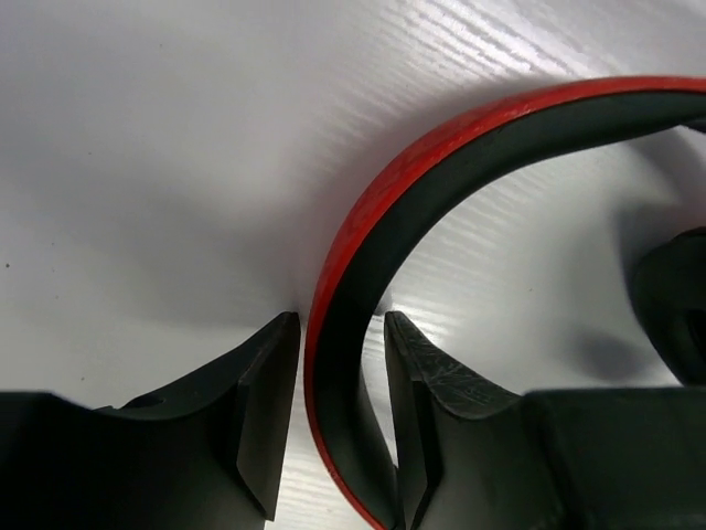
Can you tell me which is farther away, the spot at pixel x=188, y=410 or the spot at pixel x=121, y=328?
the spot at pixel x=121, y=328
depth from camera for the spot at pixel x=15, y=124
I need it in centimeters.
11.5 centimetres
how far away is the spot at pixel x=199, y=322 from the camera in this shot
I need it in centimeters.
14.7 centimetres
